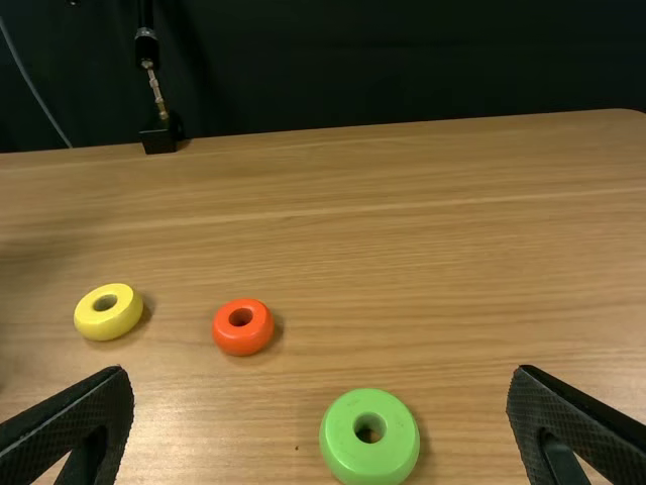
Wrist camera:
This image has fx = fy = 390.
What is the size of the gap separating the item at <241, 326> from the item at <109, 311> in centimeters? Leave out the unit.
7
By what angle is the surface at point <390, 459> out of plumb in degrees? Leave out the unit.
88
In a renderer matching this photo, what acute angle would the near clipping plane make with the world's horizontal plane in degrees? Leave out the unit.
53
